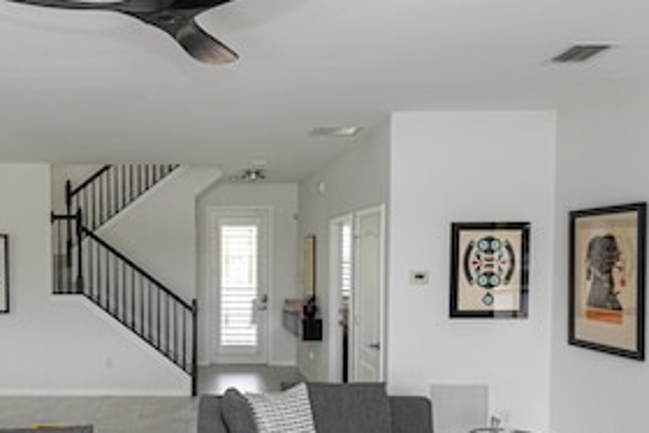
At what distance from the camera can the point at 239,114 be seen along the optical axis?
17.7 feet

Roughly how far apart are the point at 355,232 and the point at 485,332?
5.52 feet

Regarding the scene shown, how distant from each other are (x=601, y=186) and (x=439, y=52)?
1.80 metres

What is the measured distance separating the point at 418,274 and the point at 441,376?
0.81m

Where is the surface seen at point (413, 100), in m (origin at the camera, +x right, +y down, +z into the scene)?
(0.57, -0.79, 5.24)

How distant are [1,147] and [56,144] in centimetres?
60

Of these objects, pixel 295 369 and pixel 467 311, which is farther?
pixel 295 369

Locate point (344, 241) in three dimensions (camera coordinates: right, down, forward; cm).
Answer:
(16, 29, 753)

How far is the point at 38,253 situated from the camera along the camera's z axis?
7742mm

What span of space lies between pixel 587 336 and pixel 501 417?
36.1 inches

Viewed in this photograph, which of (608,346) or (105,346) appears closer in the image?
(608,346)

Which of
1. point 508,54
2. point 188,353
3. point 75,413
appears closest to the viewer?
point 508,54

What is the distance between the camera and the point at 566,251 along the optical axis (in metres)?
5.59

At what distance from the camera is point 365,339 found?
6.32 metres

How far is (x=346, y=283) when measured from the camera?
286 inches

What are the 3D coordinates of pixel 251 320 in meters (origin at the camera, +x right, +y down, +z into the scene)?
(-1.16, 1.62, 10.62)

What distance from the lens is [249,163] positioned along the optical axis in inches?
323

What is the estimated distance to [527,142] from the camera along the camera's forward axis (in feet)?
19.1

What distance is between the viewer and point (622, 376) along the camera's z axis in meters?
4.85

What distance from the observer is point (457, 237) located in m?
5.64

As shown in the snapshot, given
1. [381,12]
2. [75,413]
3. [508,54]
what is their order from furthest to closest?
[75,413] > [508,54] > [381,12]

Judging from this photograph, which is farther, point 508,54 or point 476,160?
point 476,160

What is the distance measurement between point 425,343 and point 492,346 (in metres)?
0.52
